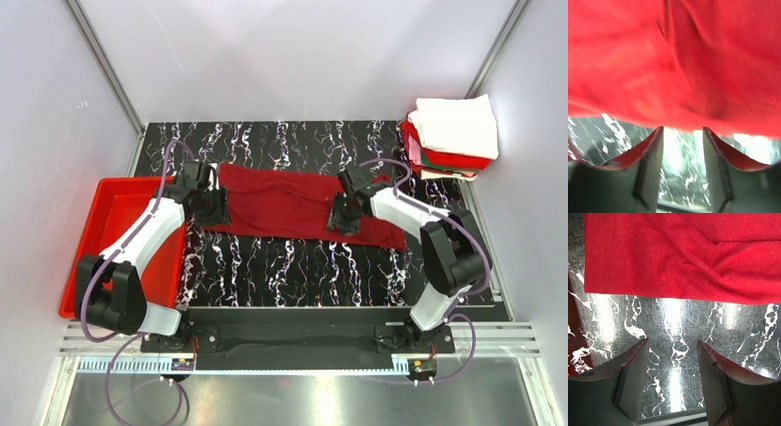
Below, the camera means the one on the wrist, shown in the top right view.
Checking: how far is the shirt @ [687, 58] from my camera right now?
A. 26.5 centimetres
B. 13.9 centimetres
B.
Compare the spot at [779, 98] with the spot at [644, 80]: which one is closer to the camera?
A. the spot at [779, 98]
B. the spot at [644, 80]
A.
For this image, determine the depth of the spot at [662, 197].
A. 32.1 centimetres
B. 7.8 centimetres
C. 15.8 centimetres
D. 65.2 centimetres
A.
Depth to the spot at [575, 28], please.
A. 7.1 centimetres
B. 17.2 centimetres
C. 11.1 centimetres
B.
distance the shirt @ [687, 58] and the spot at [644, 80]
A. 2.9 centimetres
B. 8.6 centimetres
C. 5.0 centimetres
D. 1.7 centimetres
C.
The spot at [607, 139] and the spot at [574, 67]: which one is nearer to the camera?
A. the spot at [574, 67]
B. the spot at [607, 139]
A.
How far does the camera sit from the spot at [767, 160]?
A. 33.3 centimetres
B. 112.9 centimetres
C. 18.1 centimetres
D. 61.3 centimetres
C.
